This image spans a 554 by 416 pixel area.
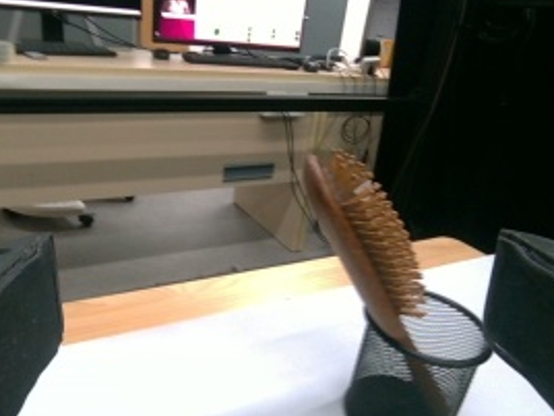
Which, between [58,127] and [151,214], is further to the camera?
[151,214]

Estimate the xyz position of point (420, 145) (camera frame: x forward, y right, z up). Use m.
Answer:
(1.534, 0.464, 0.202)

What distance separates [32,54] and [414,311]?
1.393 meters

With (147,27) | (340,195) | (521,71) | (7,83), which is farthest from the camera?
(147,27)

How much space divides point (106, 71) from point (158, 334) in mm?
1057

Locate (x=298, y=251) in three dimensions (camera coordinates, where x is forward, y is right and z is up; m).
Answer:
(1.967, 0.088, -0.189)

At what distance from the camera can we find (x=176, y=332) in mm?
434

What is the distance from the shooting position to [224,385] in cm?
38.0

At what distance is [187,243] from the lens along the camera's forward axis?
1.892m

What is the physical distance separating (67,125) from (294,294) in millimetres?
1034

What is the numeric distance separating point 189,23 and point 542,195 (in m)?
1.332

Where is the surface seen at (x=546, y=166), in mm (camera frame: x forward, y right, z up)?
(1440, 802, 122)

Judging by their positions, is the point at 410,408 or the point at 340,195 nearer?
the point at 340,195

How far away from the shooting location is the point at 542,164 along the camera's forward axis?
1.451m

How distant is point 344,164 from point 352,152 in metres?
1.639

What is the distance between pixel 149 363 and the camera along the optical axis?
0.389m

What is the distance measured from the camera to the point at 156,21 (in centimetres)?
162.5

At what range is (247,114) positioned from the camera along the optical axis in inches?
62.08

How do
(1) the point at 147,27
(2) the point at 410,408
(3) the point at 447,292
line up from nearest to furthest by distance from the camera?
1. (2) the point at 410,408
2. (3) the point at 447,292
3. (1) the point at 147,27

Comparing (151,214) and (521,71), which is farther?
(151,214)

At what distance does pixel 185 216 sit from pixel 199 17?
90.1 centimetres

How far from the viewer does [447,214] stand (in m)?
1.707

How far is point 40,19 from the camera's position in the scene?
165.2 centimetres
